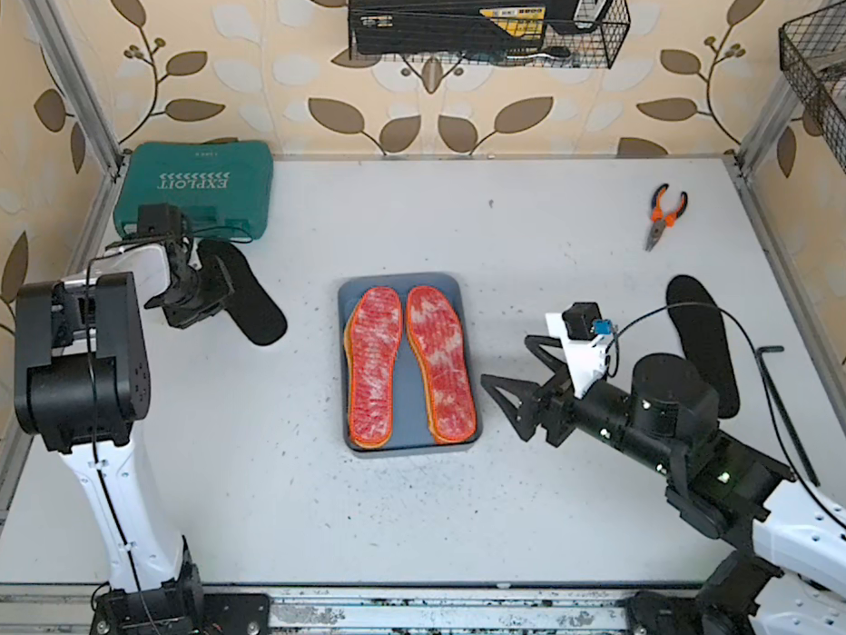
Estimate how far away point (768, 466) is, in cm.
58.5
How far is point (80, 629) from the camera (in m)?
0.767
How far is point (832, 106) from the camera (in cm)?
76.5
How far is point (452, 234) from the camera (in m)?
1.121
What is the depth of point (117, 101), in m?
1.173
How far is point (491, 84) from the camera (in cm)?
113.7
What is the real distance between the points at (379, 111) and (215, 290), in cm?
45.1
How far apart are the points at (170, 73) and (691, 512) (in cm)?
97.2
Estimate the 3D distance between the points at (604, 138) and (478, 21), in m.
0.490
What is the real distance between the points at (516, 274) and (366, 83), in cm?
40.8
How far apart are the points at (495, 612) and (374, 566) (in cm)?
14.9
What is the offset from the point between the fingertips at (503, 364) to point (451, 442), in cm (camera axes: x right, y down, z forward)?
-4.8, 12.7, 11.7
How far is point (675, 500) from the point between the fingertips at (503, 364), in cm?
22.3
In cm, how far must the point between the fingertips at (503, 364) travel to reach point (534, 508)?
22.3
